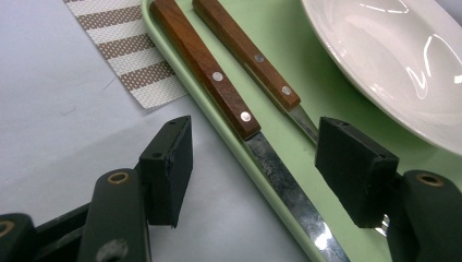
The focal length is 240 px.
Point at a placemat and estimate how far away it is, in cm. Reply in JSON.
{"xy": [109, 19], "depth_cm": 14.1}
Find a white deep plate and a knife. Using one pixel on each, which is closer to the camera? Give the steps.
White deep plate: pixel (391, 39), depth ≈ 23.4 cm
Knife: pixel (275, 166), depth ≈ 12.8 cm
Comparison: 12.8 < 23.4
Answer: knife
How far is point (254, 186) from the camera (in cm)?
12.6
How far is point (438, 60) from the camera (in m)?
0.227
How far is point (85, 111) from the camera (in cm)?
11.3
